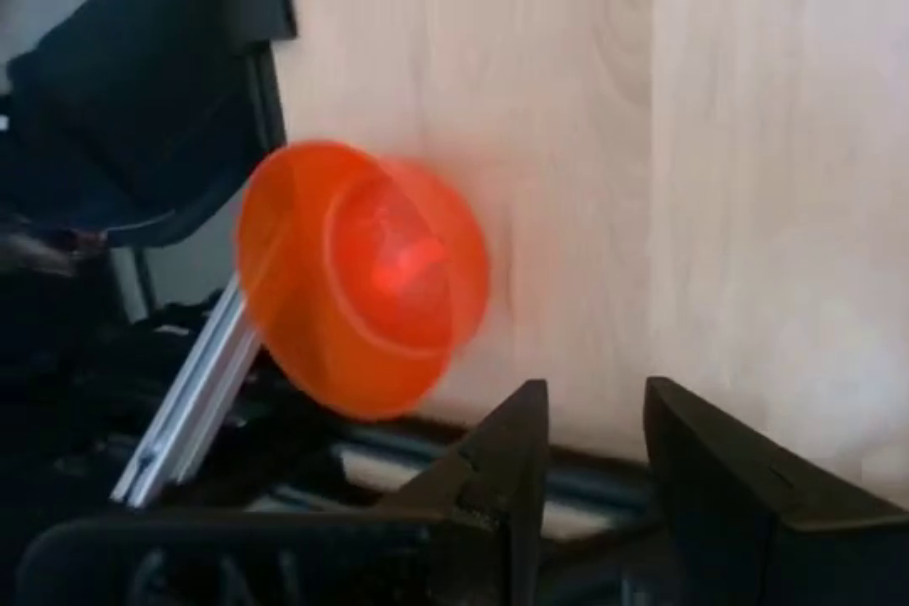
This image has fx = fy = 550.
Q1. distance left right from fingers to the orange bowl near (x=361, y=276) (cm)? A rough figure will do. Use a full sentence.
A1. Centering the tool tip on the orange bowl near (x=361, y=276) calls for a sideways translation of 10 cm left.

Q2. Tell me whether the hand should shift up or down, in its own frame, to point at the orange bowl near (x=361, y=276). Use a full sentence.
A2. For pointing at the orange bowl near (x=361, y=276), the required vertical shift in the end effector's frame is down.

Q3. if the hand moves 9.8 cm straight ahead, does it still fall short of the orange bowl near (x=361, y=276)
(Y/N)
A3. Y

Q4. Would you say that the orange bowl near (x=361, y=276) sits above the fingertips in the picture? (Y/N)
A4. Y.

